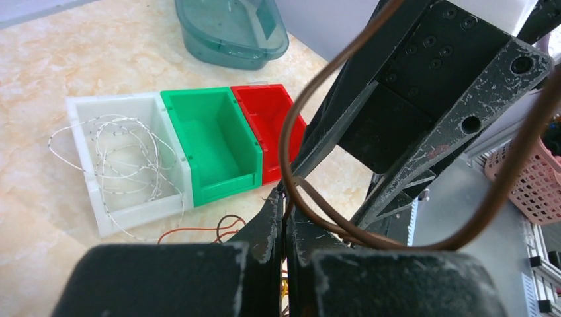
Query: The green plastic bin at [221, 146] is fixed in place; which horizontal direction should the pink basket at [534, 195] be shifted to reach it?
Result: left
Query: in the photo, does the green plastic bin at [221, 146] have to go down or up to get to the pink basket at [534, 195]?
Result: down
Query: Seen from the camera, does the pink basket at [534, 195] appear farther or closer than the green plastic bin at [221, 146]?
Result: farther
